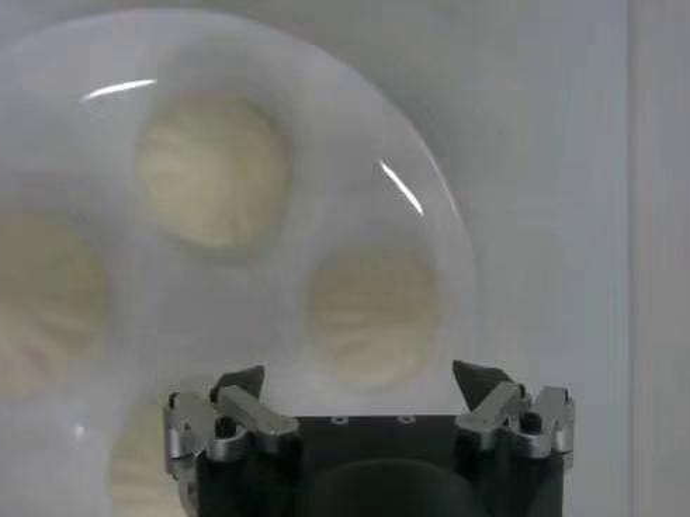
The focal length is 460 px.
At what distance from the camera does the point at (361, 167) appear? Round it.
29 centimeters.
Estimate the camera's range to the point at (557, 292). Round it.
35 centimeters.
How far does the camera sit from the point at (42, 245)? Round it.
23 centimeters.
I need the depth offset of the point at (434, 111) relative to the point at (52, 59), please. Round it.
10 centimeters.
how far away is the point at (409, 33) from the camera in this shot
Round it.
32 centimeters.
the depth at the point at (343, 301)? Round it.
29 centimeters.
Please estimate how far the point at (343, 301) lies from the point at (409, 33). Round it.
19 centimeters.
